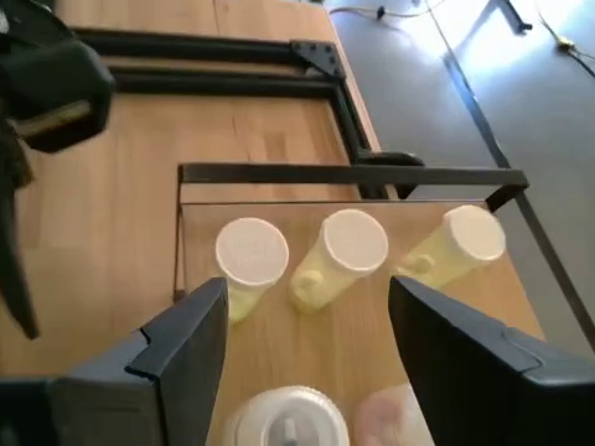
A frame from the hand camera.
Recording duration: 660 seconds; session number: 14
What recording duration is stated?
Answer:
660 seconds
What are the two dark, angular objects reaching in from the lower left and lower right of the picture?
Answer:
Gripper fingers
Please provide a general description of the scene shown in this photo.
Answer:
The photo looks down on a light wooden surface with black metal bars, where three pale yellow containers with whitish tops stand in a row. Two dark gripper fingers reach in from the lower part of the picture, with a round white object and a pinkish object between them. A grey floor with some cables is visible at the upper right.
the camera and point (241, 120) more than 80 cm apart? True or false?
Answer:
false
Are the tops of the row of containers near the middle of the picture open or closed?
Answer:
The tops of the containers are closed.
